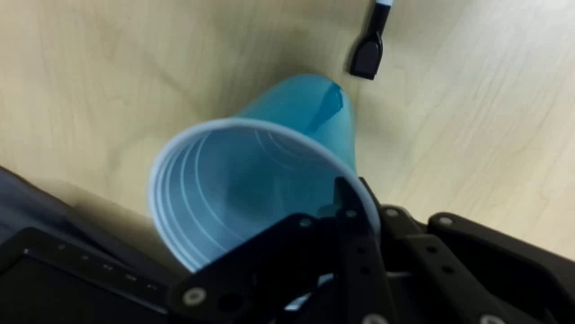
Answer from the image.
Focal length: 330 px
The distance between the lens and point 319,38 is 22.9 cm.
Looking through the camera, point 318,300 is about 8.7 cm away.
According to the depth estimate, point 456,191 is 26.4 cm from the camera.
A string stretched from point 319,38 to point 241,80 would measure 6.5 cm.
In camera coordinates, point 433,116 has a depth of 24.0 cm.
